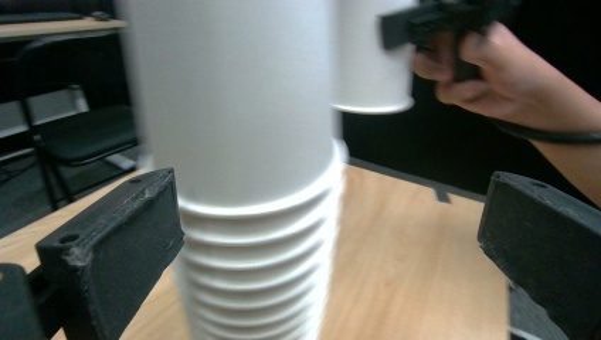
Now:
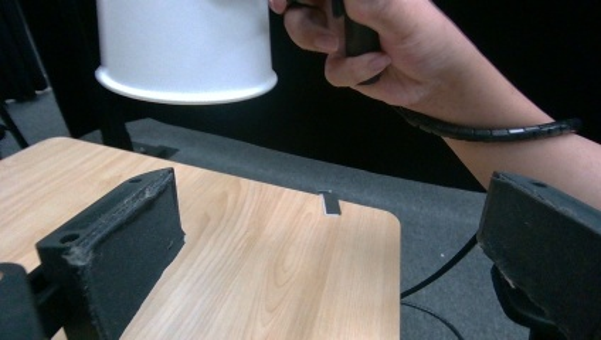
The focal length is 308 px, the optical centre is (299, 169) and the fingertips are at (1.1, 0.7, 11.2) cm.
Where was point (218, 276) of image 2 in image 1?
[356, 233]
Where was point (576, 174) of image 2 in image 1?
out of view
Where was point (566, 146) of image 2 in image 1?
out of view
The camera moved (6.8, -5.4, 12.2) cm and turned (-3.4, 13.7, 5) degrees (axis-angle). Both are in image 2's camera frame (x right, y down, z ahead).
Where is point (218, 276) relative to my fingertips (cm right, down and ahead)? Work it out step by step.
Match in image 1: (356, 233)
Lens distortion: small
Corrected for the turn = (356, 233) rotated by (3.4, -13.7, -5) degrees = (286, 211)
Disparity in x = 286 - 218 = 68 px
Pixels from centre = 286 - 299 = -13 px
Depth = (focal length * move right - pixels from centre * move ahead) / disparity = (308 * 6.8 - (-13) * 12.2) / 68 = (2094.4 - (-158.6)) / 68 = 2253 / 68 = 33.1 cm
Right of the camera = (x - centre x) * depth / focal length = (218 - 299) * 33.1 / 308 = -8.7 cm
Down from the camera = (y - centre y) * depth / focal length = (276 - 169) * 33.1 / 308 = 11.5 cm
Offset = (right, down, depth) - fingertips = (-8.7, 11.5, 33.1) - (1.1, 0.7, 11.2) = (-9.8, 10.8, 21.9) cm
Is that point where the fingertips would close? no
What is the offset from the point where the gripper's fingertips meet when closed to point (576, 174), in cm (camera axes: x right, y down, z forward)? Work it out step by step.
Match in image 1: out of view, so can't triangulate
Estimated depth ≈ 22.5 cm
Right of the camera ≈ 20.5 cm
Down from the camera ≈ 0.4 cm
Offset = (right, down, depth) - fingertips = (20.5, 0.4, 22.5) - (1.1, 0.7, 11.2) = (19.4, -0.3, 11.3) cm
Is that point where the fingertips would close? no
